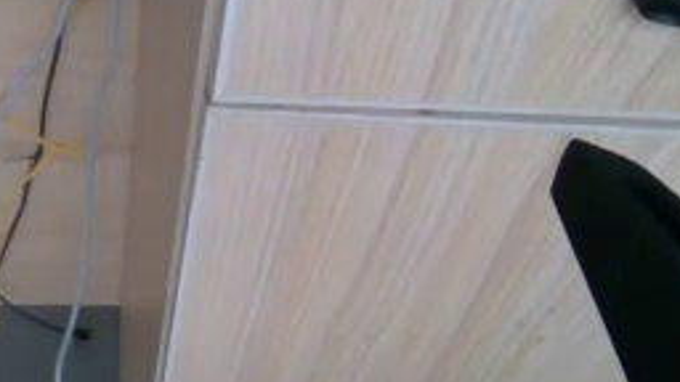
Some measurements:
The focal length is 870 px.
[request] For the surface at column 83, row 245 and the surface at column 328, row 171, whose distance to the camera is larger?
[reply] the surface at column 83, row 245
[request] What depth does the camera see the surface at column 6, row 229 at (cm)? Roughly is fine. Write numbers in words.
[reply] one hundred seven centimetres
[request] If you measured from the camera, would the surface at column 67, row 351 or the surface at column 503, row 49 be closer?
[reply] the surface at column 503, row 49
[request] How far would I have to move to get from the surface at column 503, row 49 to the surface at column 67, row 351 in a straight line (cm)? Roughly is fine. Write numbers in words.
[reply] ninety-two centimetres
